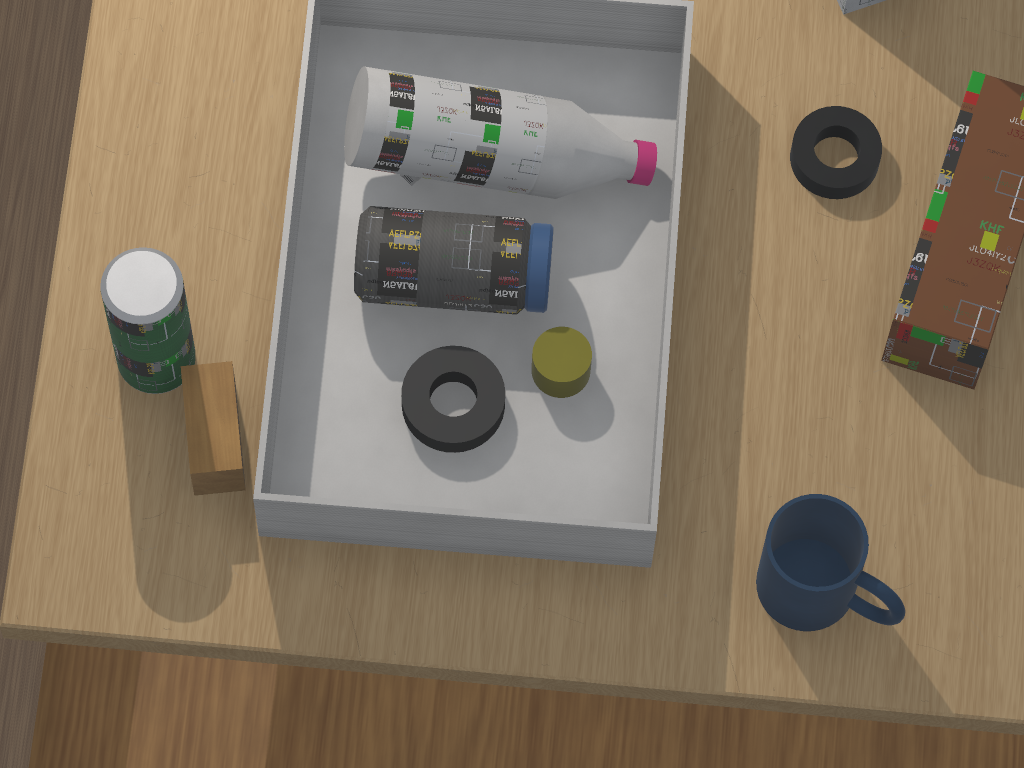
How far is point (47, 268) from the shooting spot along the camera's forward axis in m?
3.189

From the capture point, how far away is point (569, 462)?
8.331 feet

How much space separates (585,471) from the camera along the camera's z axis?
2.537 metres

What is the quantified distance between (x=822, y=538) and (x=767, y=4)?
15.68 inches

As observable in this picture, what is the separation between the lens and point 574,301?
2.581m

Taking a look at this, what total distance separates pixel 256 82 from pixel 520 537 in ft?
1.285

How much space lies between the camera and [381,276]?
2.527 metres

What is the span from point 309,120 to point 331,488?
266mm

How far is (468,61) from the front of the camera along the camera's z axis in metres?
2.644

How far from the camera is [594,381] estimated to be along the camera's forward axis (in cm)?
256.0

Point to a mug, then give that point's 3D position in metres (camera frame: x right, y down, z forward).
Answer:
(819,567), at (0.203, 0.121, 2.514)

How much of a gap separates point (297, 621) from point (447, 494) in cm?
13.1

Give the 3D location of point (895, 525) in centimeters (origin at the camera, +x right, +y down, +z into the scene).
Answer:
(25.4, 9.4, 253.0)

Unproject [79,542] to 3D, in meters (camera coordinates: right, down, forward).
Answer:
(-0.285, 0.105, 2.517)

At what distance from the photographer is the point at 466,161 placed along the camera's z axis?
2542 mm
